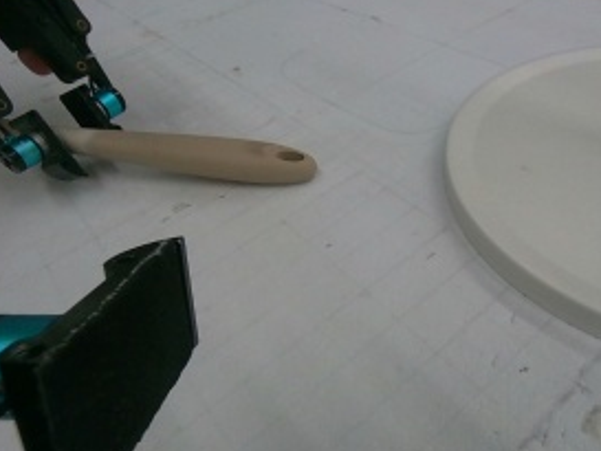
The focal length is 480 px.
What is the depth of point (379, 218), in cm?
21.5
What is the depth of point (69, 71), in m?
0.248
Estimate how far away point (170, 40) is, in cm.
39.1
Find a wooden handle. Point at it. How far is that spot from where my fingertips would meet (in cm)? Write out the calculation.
Where the fingertips would meet: pixel (402, 271), depth ~ 11.2 cm
Wooden handle: pixel (227, 159), depth ~ 23.2 cm
Ahead = object depth - fingertip depth = 23.2 - 11.2 = 12.0 cm
Right of the fingertips ~ -7.5 cm
Down from the fingertips ~ -4.6 cm
Straight-line distance = sqrt(ahead**2 + right**2 + down**2) = sqrt(12.0**2 + (-7.5)**2 + (-4.6)**2) = 14.9 cm
